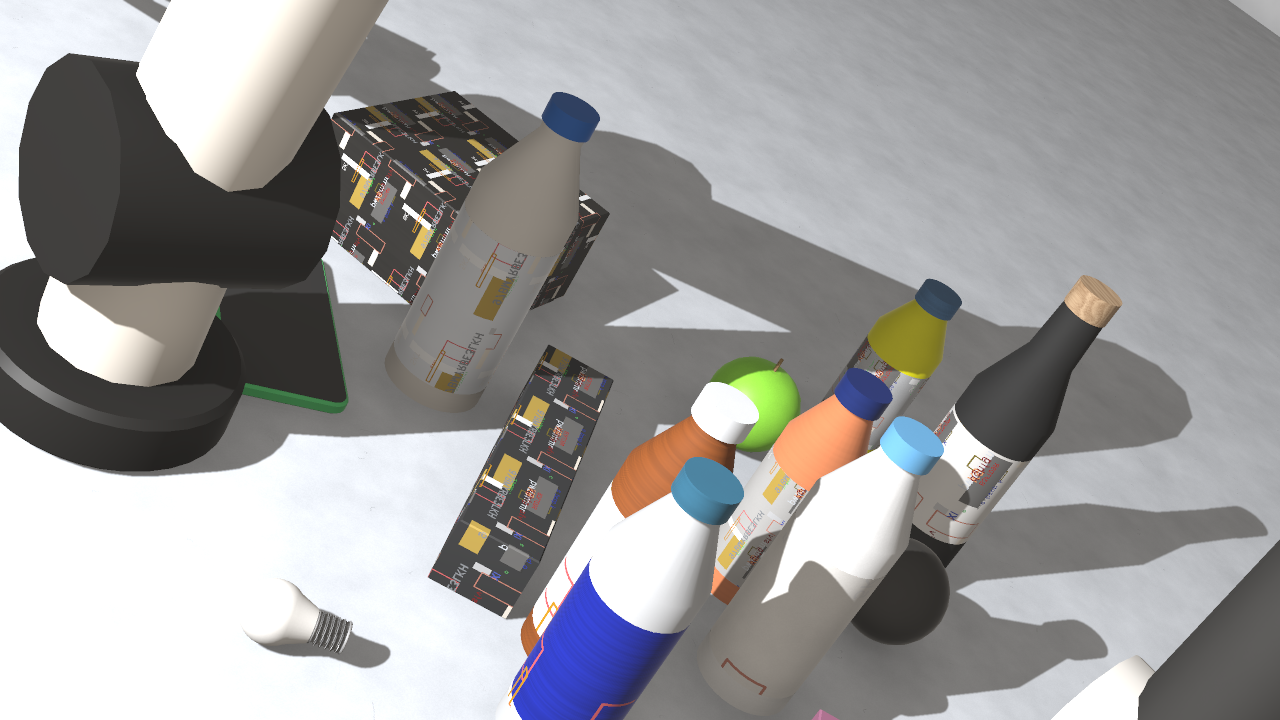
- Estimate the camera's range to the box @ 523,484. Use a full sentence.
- The depth of the box @ 523,484 is 873 mm.
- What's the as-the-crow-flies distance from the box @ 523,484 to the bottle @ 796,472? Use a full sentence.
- Taking depth into account, the box @ 523,484 and the bottle @ 796,472 are 155 mm apart.
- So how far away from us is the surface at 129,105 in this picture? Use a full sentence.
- The camera depth at the surface at 129,105 is 709 mm.
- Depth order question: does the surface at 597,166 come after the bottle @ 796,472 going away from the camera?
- Yes.
